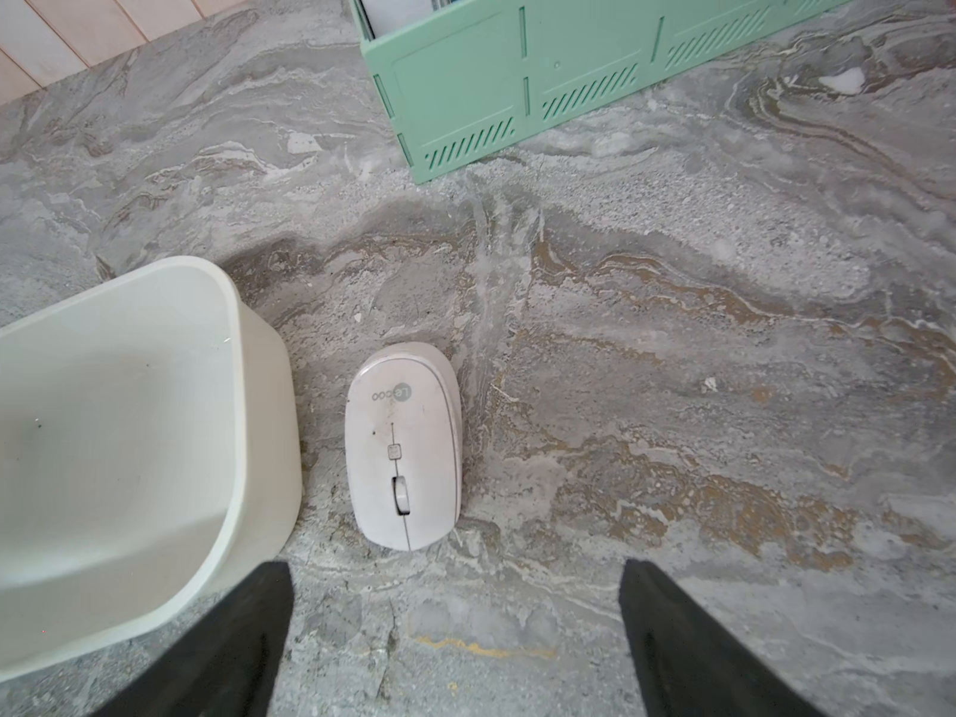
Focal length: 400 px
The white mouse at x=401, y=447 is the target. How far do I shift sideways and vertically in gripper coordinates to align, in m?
The gripper should go 0.03 meters to the left and 0.04 meters down.
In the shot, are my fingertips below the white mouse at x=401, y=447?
Yes.
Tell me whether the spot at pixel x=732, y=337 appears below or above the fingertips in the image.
The spot at pixel x=732, y=337 appears above the fingertips in the image.
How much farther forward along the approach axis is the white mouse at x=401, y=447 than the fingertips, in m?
Close to 0.09 meters.
